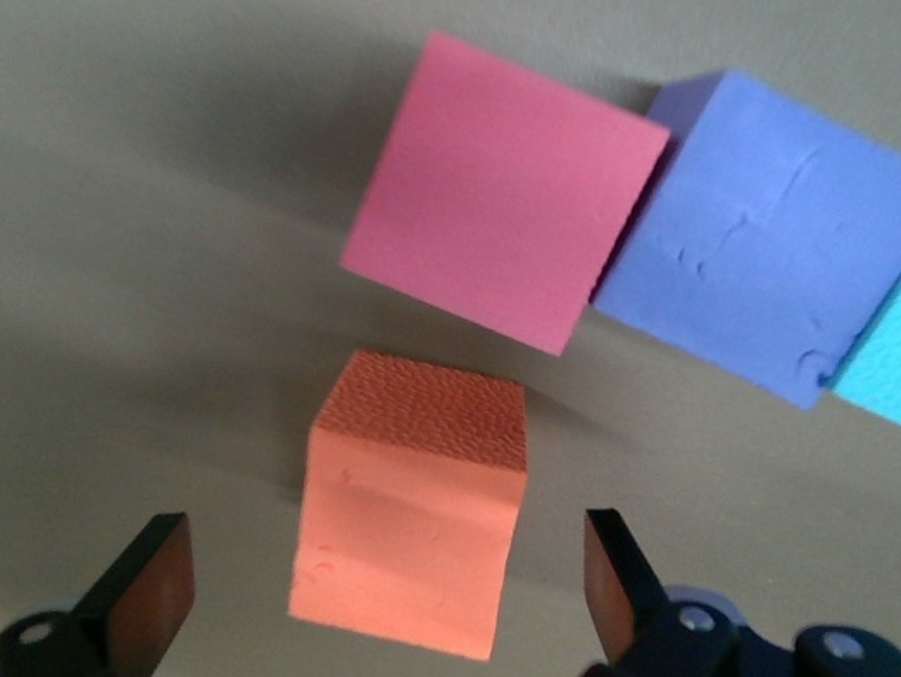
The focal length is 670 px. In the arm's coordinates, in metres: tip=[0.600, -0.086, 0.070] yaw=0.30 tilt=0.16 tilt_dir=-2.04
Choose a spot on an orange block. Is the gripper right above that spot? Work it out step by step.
Orange block: at (416, 449)
Where the gripper would land: (399, 485)
Offset right in the image: about 0.004 m
Offset up in the image: about 0.010 m
Image right, in the arm's axes = (cos(yaw), sin(yaw)) = (cos(0.30), sin(0.30)) = (0.955, 0.296)
Image up, in the arm's axes = (-sin(yaw), cos(yaw)) = (-0.296, 0.955)
Move = offset right * image right + offset up * image up = 0.004 * (0.955, 0.296) + 0.010 * (-0.296, 0.955) = (0.001, 0.011) m
Goal = tip + move = (0.600, -0.086) + (0.001, 0.011) = (0.601, -0.075) m
Length of the move = sqrt(0.001^2 + 0.011^2) = 0.011 m
Lined up (within 0.02 m)? 0.011 < 0.02, so yes
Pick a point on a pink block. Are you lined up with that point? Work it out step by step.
Pink block: at (511, 177)
Where the gripper would land: (399, 485)
Offset right in the image: about 0.029 m
Offset up in the image: about 0.082 m
Image right, in the arm's axes = (cos(yaw), sin(yaw)) = (cos(0.30), sin(0.30)) = (0.955, 0.296)
Image up, in the arm's axes = (-sin(yaw), cos(yaw)) = (-0.296, 0.955)
Move = offset right * image right + offset up * image up = 0.029 * (0.955, 0.296) + 0.082 * (-0.296, 0.955) = (0.003, 0.087) m
Goal = tip + move = (0.600, -0.086) + (0.003, 0.087) = (0.603, 0.001) m
Length of the move = sqrt(0.003^2 + 0.087^2) = 0.087 m
Lined up (within 0.02 m)? 0.087 >= 0.02, so no
